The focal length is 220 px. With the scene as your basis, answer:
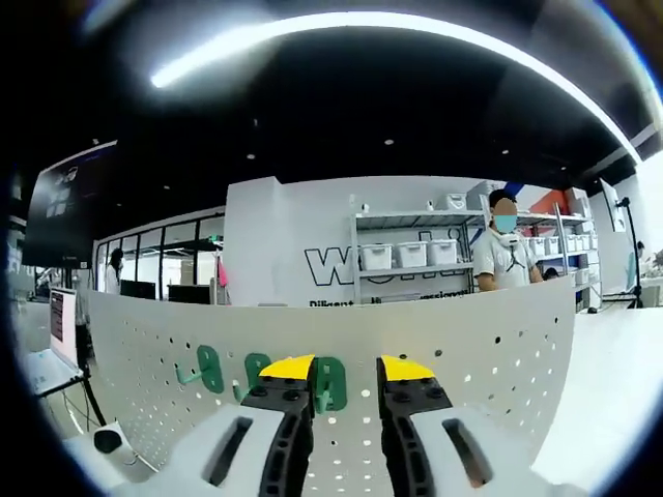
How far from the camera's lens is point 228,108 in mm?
1690

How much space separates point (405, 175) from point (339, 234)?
128.0 cm

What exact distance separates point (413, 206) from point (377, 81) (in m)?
1.601

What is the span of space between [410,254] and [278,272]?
5.058 feet

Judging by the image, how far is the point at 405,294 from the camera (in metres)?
2.445

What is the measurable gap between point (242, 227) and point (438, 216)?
239.2 centimetres

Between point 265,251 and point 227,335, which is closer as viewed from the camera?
point 227,335

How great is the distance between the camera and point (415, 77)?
148.3 cm

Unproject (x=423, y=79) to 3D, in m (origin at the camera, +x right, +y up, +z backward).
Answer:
(0.750, 1.674, -1.492)

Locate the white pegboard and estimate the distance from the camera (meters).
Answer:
(497, 352), 0.127 meters

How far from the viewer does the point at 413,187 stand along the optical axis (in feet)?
8.900

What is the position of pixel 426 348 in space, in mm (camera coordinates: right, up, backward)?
(56, -65, -133)

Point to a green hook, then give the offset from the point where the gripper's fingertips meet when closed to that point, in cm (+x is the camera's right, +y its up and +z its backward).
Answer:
(330,383), offset (-2.1, -3.6, -0.7)

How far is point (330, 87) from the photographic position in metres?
1.658

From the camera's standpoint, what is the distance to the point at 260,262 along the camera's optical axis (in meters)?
2.526

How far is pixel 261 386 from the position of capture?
2.72 inches

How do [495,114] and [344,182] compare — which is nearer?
[495,114]

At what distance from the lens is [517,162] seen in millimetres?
2333

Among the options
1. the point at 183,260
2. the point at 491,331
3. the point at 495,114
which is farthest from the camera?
the point at 183,260
